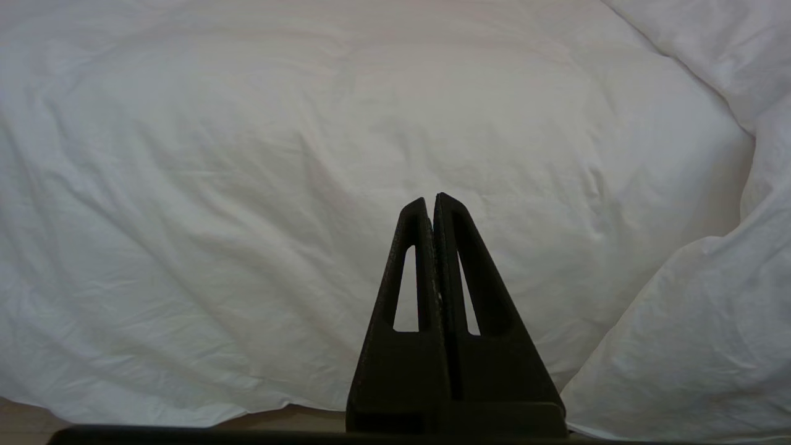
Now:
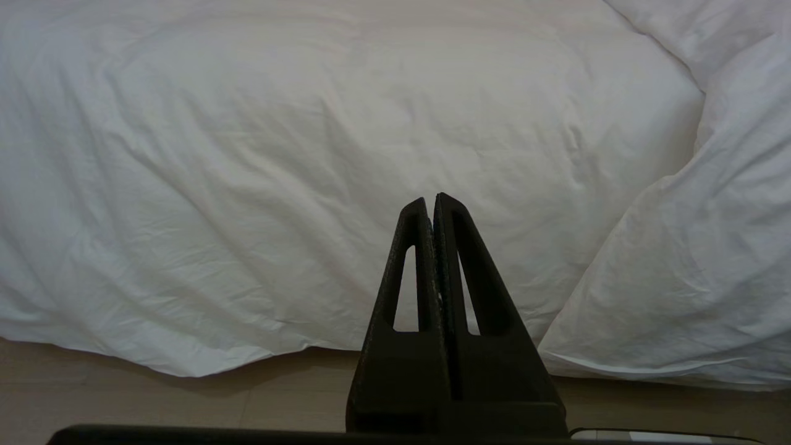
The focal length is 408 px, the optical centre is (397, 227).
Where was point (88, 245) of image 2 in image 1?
[27, 299]
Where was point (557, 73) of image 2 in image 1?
[574, 104]
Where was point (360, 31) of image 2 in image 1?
[348, 50]
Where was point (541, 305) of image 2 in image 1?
[552, 364]
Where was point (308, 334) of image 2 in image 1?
[288, 392]
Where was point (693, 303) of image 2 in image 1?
[734, 380]
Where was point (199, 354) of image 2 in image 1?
[163, 416]
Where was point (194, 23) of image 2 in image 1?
[158, 40]
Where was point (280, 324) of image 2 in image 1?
[257, 380]
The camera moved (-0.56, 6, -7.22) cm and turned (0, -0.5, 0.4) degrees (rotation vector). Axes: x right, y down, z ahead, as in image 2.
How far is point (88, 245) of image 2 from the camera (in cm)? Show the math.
In image 1: (27, 299)
Lens distortion: small
With the camera's turn undone = (27, 299) rotated by (0, 0.5, -0.4) degrees = (34, 301)
Parallax in y = 301 − 245 = 56 px
Pixels from centre = 301 − 227 = 74 px
Depth = (focal length × move down − pixels from centre × move ahead) ÷ parallax = (408 × 6 − 74 × (-7.22)) ÷ 56 = (2448 − (-534.28)) ÷ 56 = 2982.28 ÷ 56 = 53.3 cm
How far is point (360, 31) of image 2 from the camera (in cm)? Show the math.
In image 1: (348, 50)
Lens distortion: small
With the camera's turn undone = (348, 50) rotated by (0, 0.5, -0.4) degrees = (350, 51)
Parallax in y = 51 − 31 = 20 px
Pixels from centre = 51 − 227 = -176 px
Depth = (focal length × move down − pixels from centre × move ahead) ÷ parallax = (408 × 6 − (-176) × (-7.22)) ÷ 20 = (2448 − 1270.72) ÷ 20 = 1177.28 ÷ 20 = 58.9 cm
